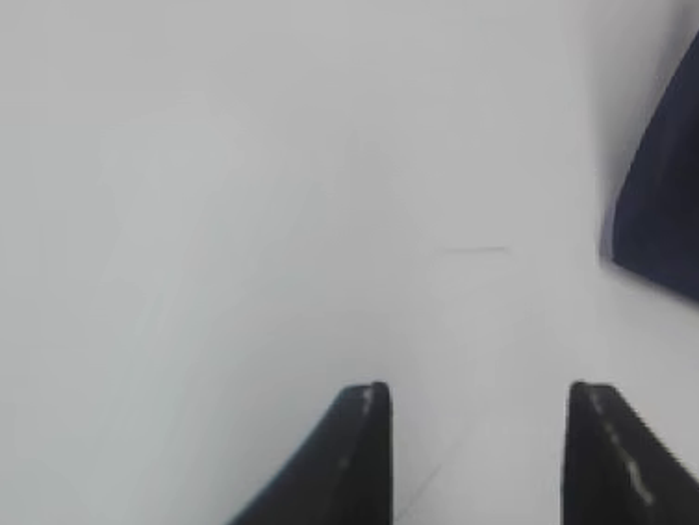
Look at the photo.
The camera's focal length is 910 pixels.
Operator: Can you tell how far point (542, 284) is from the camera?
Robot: 421 millimetres
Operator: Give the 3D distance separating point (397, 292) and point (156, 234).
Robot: 126 millimetres
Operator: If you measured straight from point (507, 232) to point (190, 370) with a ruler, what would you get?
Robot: 161 millimetres
